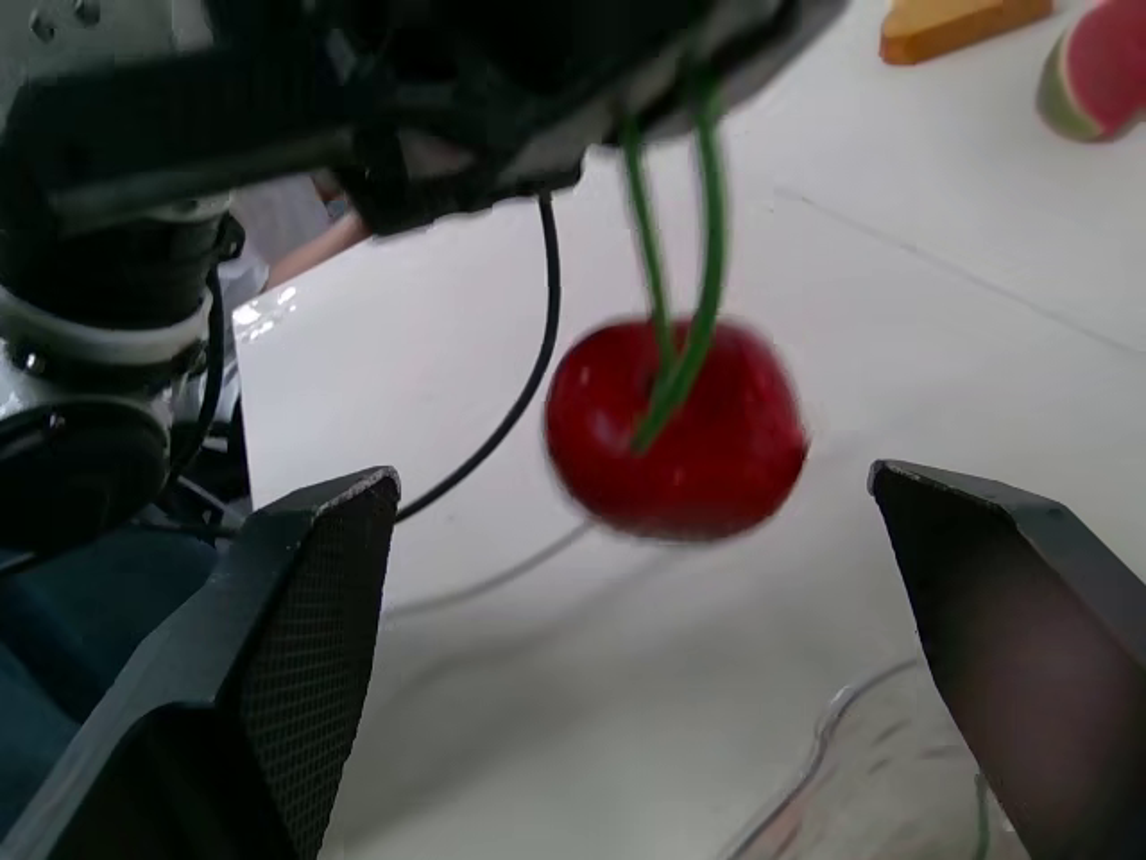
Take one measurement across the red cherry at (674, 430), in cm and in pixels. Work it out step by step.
Actual size ≈ 2.9 cm
Endpoints: (547, 430), (803, 430)
Apparent size = 803 - 547 = 256 px
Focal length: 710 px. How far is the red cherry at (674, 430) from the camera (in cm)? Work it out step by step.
Distance = focal length * actual size / apparent size = 710 * 2.9 / 256 = 8.0 cm
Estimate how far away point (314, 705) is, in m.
0.07
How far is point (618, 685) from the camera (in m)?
0.26
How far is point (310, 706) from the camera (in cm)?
6.8
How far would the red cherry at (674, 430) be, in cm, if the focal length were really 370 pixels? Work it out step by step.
Distance = focal length * actual size / apparent size = 370 * 2.9 / 256 = 4.2 cm
